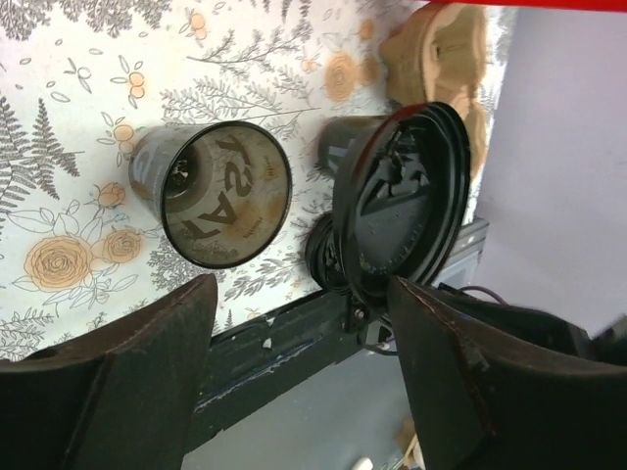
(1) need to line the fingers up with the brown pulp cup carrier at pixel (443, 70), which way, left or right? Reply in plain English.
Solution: The brown pulp cup carrier at pixel (443, 70) is positioned to the gripper's right.
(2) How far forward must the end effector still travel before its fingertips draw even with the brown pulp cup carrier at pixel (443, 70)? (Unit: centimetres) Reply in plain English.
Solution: Looking down the gripper's axis, the fingertips are behind the brown pulp cup carrier at pixel (443, 70) by 33 cm.
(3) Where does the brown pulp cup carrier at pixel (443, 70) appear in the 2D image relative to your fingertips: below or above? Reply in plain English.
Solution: The brown pulp cup carrier at pixel (443, 70) appears above the fingertips in the 2D image.
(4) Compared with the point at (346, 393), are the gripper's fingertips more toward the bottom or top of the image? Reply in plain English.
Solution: The gripper's fingertips are nearer the top of the image than the point at (346, 393).
